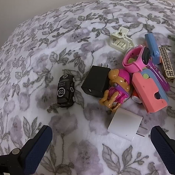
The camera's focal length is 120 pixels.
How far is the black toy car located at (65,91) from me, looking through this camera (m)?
0.215 meters

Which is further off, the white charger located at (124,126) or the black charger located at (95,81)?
The black charger

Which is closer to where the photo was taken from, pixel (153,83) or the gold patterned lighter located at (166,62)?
Pixel (153,83)

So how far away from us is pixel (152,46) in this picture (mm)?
186 millimeters

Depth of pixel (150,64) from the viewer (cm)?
17.4 centimeters

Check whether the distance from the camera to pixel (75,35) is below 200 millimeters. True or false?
False

